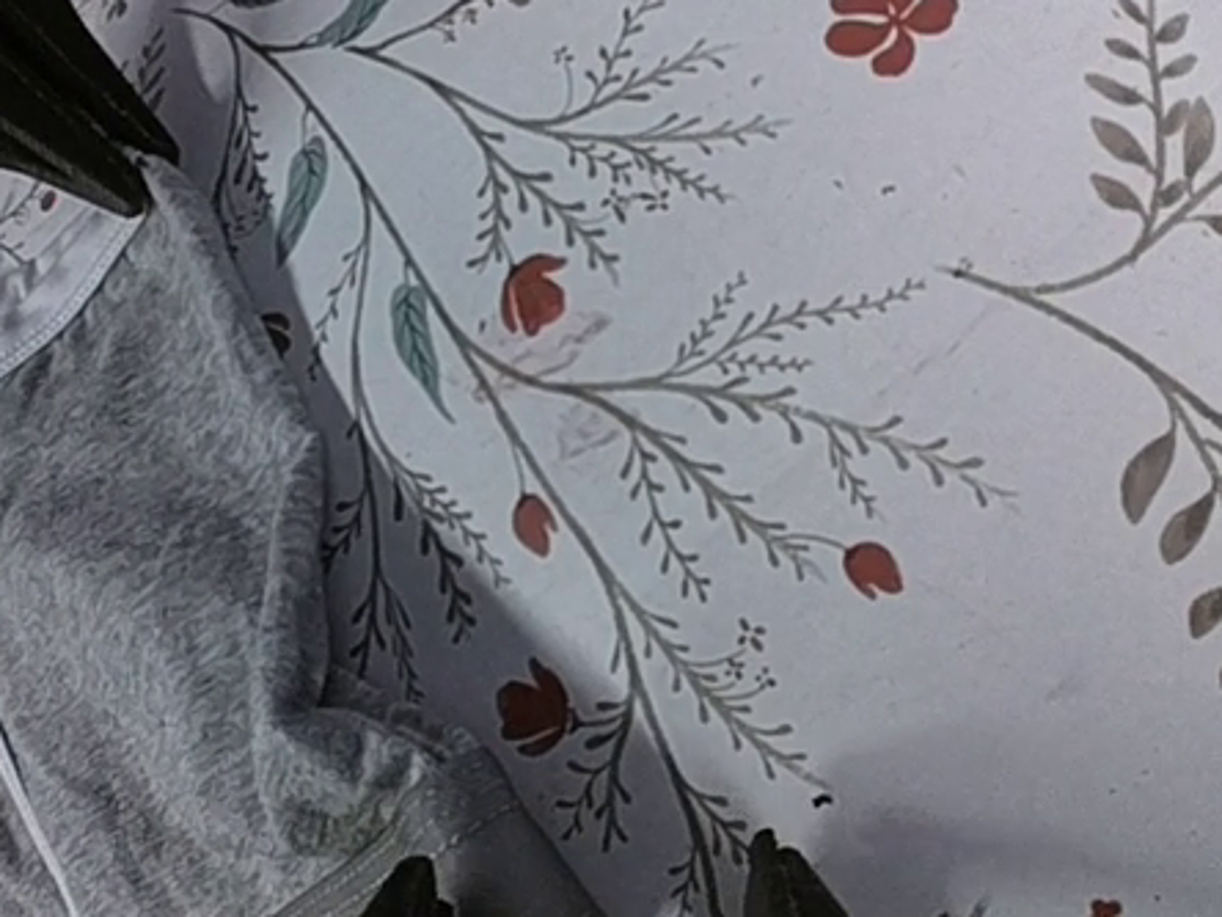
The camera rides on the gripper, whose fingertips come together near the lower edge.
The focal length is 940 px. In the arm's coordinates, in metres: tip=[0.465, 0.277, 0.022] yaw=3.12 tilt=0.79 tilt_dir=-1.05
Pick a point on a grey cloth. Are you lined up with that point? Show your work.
Grey cloth: at (94, 472)
Spot straight below the gripper: (652, 862)
Error right in the picture ≈ -0.105 m
Error up in the picture ≈ 0.056 m
Picture right, in the arm's axes = (cos(yaw), sin(yaw)) = (cos(3.12), sin(3.12)) = (-1.000, 0.022)
Picture up, in the arm's axes = (-sin(yaw), cos(yaw)) = (-0.022, -1.000)
Move = error right × picture right + error up × picture up = -0.105 × (-1.000, 0.022) + 0.056 × (-0.022, -1.000) = (0.104, -0.058) m
Target = tip + move = (0.465, 0.277) + (0.104, -0.058) = (0.569, 0.219) m
Distance to move = √(0.104² + (-0.058)²) = 0.119 m
Lined up (within 0.02 m)? 0.119 ≥ 0.02, so no
